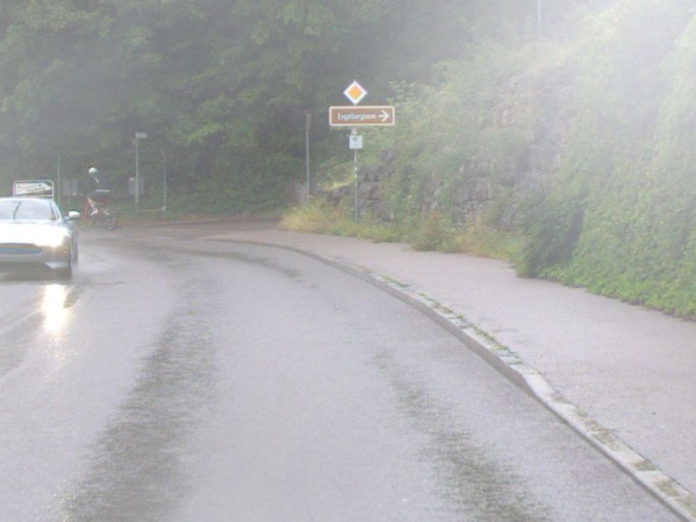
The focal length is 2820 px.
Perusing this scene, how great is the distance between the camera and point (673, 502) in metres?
13.2

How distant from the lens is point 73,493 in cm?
1381

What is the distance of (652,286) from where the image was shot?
2940 cm

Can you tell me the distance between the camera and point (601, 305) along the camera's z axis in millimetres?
28548

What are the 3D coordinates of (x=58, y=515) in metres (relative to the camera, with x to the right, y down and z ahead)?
(-1.33, 1.16, 12.97)

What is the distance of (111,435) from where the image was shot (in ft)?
55.2

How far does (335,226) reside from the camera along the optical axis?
223ft

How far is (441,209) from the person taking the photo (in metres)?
58.3

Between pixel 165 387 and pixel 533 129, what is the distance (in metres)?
25.5

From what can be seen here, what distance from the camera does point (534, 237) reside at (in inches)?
1740

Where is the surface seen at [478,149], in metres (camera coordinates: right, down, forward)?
(2.45, -2.10, 53.21)

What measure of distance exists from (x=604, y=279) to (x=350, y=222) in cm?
3441

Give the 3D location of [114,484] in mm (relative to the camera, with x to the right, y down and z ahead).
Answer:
(-1146, 1091, 13908)

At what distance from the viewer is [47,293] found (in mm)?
44446
